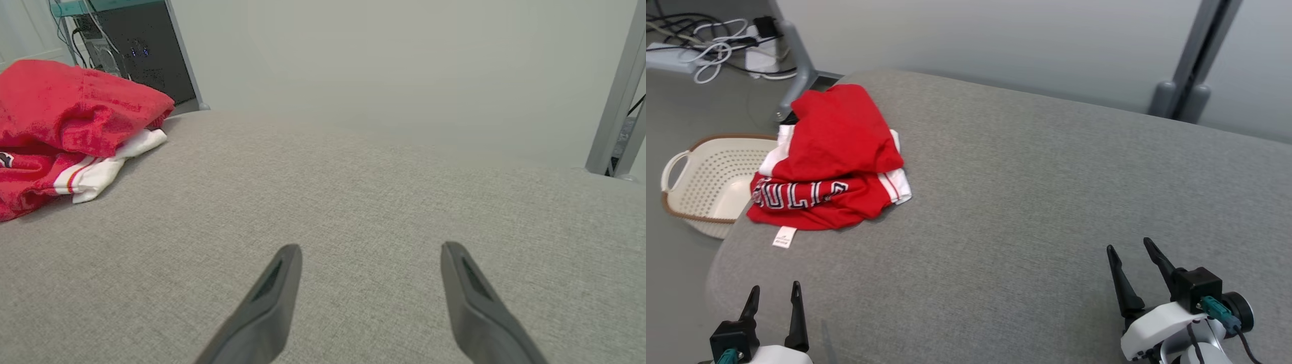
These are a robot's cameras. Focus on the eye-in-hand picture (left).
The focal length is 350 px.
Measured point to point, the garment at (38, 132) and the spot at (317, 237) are 29.3 centimeters apart.
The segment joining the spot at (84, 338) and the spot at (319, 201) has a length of 17.1 centimeters.
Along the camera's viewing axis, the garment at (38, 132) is 35.3 centimeters out.
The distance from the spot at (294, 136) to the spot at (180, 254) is 23.1 centimeters.
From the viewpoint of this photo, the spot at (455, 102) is 62.2 centimeters away.
